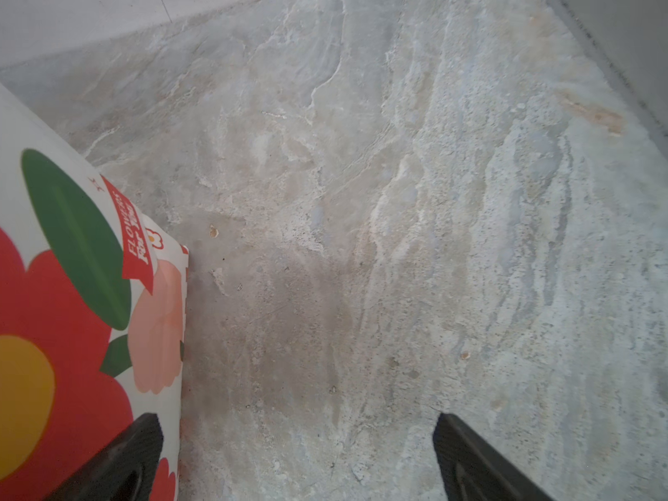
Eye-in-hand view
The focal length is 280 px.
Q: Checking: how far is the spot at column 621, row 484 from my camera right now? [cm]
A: 15.8 centimetres.
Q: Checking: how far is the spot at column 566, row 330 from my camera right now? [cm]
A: 19.0 centimetres.
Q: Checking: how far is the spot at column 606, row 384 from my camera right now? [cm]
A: 17.8 centimetres.
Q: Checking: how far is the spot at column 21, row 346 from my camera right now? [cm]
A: 6.7 centimetres.
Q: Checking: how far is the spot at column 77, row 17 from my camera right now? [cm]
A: 34.3 centimetres.
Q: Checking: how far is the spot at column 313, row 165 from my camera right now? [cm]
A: 24.9 centimetres.
